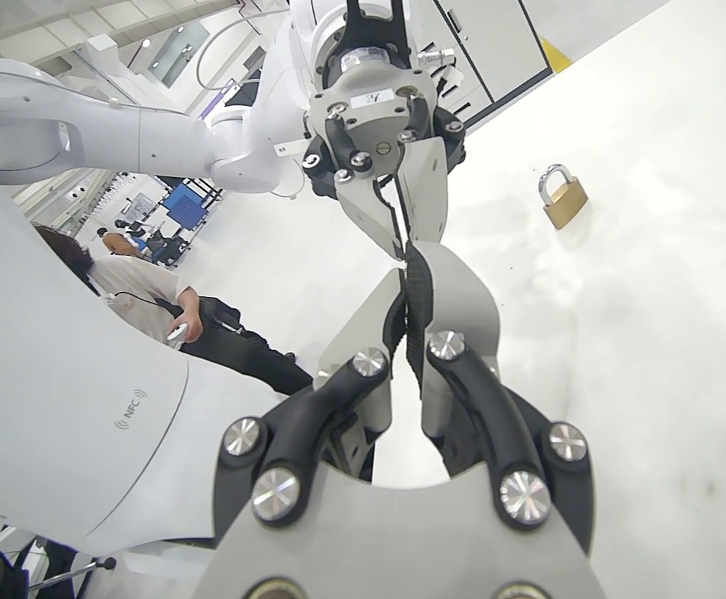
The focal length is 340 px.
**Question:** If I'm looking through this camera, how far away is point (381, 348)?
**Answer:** Somewhere near 9.1cm.

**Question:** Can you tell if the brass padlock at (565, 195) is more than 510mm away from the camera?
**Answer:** no

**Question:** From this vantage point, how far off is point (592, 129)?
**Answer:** Looks like 36.3cm.

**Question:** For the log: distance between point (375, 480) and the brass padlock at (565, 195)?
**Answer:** About 32.8cm, straight-line.

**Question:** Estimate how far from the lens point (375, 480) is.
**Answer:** 32.4cm from the camera.

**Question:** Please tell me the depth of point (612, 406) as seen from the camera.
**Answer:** Somewhere near 21.7cm.

